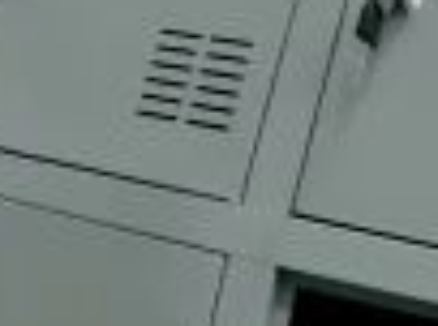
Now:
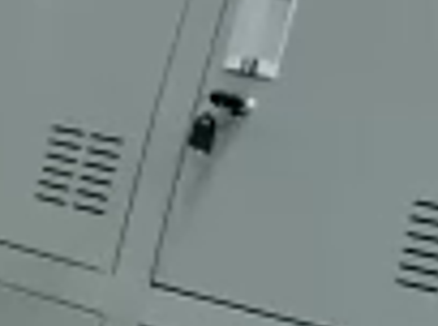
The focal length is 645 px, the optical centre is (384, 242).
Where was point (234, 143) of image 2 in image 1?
[398, 43]
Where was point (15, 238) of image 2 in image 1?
[108, 164]
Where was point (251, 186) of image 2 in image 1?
[418, 95]
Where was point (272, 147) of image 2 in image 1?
out of view
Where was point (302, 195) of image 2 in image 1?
out of view
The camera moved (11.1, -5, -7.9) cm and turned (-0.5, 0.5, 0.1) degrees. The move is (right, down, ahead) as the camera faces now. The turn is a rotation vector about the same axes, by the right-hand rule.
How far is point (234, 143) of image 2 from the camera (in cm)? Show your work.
Match in image 1: (398, 43)
Lens distortion: too large to triangulate
Depth: about 45.2 cm
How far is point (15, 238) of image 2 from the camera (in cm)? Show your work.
Match in image 1: (108, 164)
Lens distortion: too large to triangulate
Depth: about 46.7 cm
